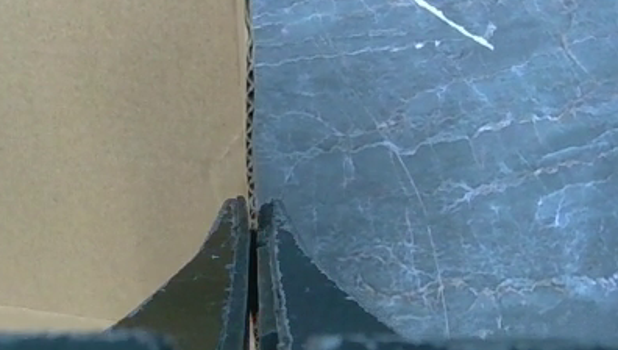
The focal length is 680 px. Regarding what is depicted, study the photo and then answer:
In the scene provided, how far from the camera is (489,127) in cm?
25.0

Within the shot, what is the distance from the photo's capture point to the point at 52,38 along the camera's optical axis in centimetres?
13.2

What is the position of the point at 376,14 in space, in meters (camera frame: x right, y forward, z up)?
(0.027, 0.272, 0.065)

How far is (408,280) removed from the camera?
0.229 meters

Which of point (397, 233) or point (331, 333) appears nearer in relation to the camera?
point (331, 333)

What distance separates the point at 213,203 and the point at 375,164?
0.098 meters

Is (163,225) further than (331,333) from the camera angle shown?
Yes

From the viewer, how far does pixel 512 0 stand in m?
0.271

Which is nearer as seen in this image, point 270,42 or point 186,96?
point 186,96

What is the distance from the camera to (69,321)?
201 millimetres

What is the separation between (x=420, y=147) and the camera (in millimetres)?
248

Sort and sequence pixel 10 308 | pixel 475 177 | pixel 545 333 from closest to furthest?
pixel 10 308 < pixel 545 333 < pixel 475 177

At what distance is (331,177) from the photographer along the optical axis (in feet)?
0.803

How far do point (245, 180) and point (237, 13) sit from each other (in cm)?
4.2

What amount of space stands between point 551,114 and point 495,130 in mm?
21

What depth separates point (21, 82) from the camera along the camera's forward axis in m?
0.141

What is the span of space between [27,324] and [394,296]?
0.384ft

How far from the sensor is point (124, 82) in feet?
0.452

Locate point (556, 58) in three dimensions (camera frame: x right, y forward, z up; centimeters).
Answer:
(9.3, 26.0, 4.4)

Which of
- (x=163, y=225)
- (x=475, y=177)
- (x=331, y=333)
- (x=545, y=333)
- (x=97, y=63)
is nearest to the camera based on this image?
(x=331, y=333)

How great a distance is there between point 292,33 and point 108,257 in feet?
0.425

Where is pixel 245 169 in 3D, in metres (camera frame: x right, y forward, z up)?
(-0.014, 0.151, 0.001)

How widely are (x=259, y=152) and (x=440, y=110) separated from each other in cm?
6.9
